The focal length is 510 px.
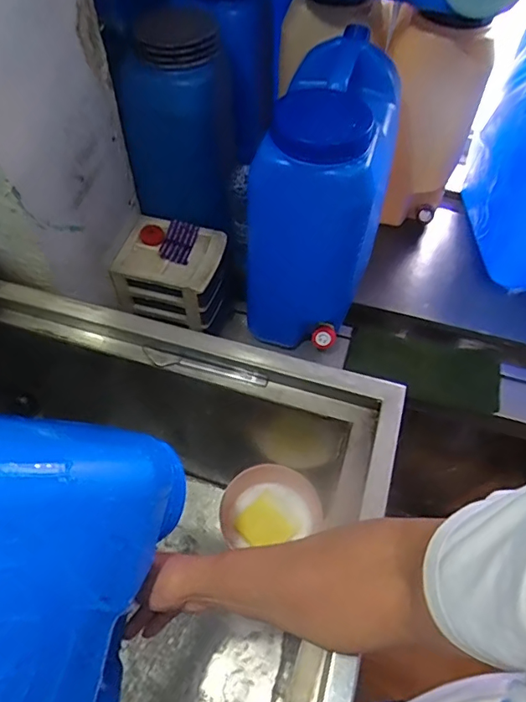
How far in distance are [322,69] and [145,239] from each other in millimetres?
395

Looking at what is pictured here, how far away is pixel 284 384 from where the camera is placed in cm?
63.7

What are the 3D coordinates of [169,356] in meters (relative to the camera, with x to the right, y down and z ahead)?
(-0.123, 0.007, 0.667)

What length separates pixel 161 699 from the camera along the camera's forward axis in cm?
79.5

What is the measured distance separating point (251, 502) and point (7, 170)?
59.1 cm

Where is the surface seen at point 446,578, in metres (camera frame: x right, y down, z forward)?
(0.121, 0.149, 0.334)

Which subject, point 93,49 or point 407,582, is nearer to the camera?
point 407,582

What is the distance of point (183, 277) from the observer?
0.850m

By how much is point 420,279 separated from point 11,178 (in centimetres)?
81.3

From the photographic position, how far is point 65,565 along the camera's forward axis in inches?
16.06

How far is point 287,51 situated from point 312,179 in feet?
1.619

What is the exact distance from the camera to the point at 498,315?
3.448 ft

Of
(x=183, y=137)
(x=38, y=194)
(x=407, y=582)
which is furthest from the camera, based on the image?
(x=183, y=137)

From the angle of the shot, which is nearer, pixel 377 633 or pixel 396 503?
pixel 377 633

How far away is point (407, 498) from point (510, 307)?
2.359 ft

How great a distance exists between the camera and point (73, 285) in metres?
0.755

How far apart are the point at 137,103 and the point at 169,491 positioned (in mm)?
585

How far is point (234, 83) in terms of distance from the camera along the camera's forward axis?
86.3 centimetres

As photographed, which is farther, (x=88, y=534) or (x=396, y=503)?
(x=396, y=503)

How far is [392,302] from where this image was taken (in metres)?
1.049

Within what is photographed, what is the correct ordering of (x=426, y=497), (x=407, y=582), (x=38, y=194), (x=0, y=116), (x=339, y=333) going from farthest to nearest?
(x=426, y=497), (x=339, y=333), (x=38, y=194), (x=0, y=116), (x=407, y=582)

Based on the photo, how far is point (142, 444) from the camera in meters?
0.507

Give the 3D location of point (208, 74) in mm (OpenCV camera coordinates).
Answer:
(-81, -407, 748)
